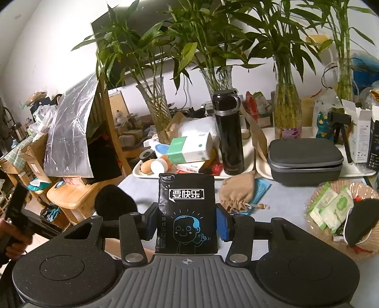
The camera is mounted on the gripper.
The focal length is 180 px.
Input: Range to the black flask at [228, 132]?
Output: around 0.444 m
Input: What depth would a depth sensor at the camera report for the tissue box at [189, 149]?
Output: around 0.531 m
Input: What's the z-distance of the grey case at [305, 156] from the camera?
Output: around 0.368 m
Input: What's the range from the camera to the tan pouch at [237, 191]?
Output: around 0.422 m
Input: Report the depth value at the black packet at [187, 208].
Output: around 0.118 m
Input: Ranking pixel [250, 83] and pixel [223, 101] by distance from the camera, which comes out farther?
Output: pixel [250, 83]
